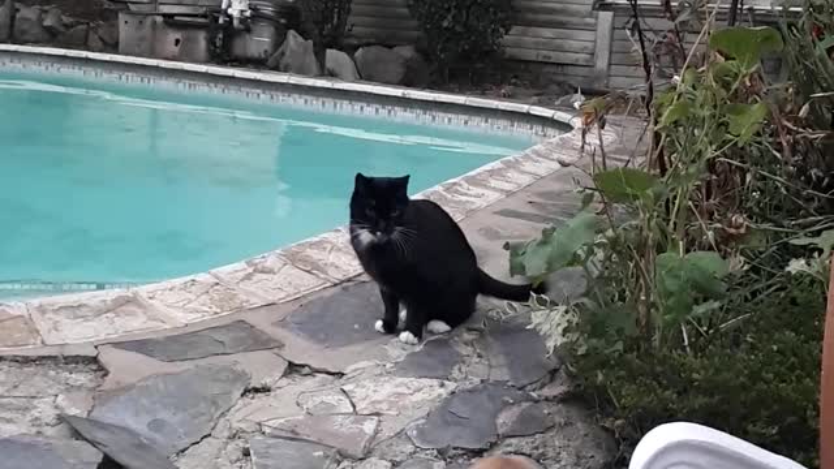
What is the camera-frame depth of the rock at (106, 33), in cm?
1143.8
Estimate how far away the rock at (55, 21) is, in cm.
1149.2
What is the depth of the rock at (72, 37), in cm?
1149.2
